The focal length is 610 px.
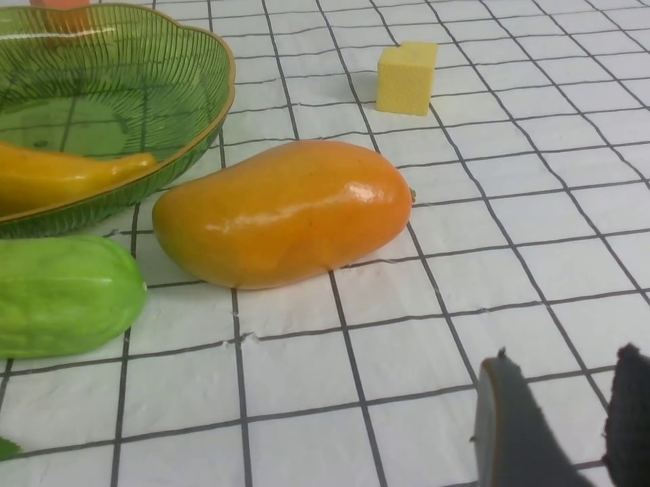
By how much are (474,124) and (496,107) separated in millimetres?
28

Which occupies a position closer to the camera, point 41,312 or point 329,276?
point 41,312

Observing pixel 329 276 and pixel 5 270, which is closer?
pixel 5 270

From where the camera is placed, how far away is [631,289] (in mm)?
294

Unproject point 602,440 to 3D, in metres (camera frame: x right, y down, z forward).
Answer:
(0.105, 0.075, 0.232)

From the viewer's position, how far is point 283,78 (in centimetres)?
46.0

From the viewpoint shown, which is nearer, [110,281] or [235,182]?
[110,281]

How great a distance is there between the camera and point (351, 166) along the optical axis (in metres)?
0.284

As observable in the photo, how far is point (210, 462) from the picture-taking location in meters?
0.227

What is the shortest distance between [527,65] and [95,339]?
1.233 ft

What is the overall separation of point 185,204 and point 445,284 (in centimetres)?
12.8

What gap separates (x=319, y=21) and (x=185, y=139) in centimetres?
21.5

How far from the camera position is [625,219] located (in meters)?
0.334

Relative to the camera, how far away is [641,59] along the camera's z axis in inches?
18.93

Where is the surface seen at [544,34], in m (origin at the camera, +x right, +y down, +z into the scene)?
(0.182, -0.173, 0.515)

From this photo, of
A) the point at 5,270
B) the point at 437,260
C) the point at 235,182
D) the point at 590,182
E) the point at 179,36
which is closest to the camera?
the point at 5,270

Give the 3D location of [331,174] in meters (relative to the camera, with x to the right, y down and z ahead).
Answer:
(0.003, -0.031, 0.278)

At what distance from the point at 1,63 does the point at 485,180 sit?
13.45 inches

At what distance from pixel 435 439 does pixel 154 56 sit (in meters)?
0.341

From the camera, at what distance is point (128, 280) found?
0.254 meters

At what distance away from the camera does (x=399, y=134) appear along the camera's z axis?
401mm

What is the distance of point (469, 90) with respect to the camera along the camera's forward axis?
445mm

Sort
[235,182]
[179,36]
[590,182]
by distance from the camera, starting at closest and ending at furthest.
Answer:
[235,182]
[590,182]
[179,36]
